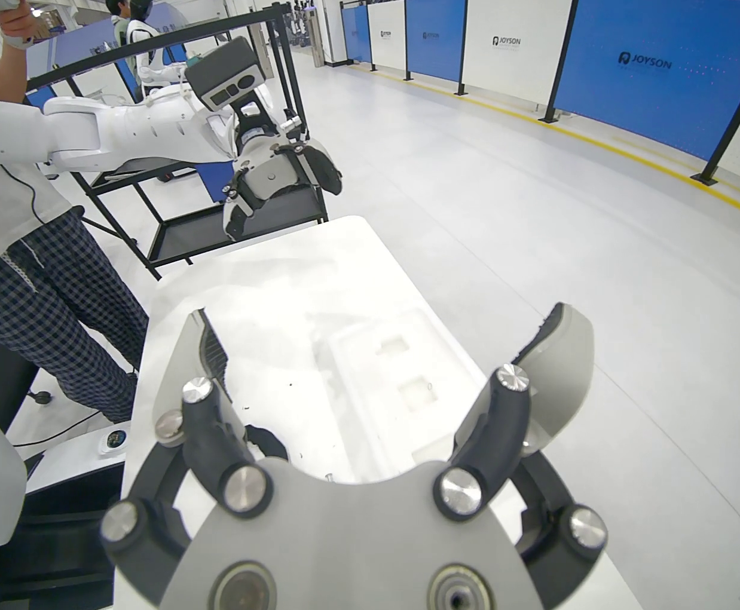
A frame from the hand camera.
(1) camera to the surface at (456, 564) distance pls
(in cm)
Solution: The camera is 5.0 centimeters from the surface at (456, 564).
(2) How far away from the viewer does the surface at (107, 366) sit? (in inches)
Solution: 33.5 inches from the camera.
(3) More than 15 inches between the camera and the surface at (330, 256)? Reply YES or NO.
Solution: YES
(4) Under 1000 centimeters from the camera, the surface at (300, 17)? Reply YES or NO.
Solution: YES
